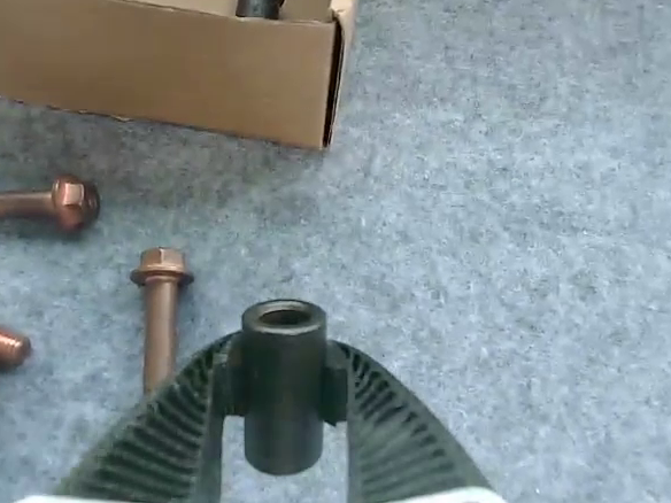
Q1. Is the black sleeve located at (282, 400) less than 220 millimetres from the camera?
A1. yep

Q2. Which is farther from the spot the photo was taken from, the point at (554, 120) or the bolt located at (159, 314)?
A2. the point at (554, 120)

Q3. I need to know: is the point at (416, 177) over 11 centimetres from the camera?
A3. yep

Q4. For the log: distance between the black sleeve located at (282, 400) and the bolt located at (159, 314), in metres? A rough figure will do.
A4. about 0.07 metres

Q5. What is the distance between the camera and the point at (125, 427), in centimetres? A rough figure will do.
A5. about 9 centimetres

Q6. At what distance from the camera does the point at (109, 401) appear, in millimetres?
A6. about 164 millimetres

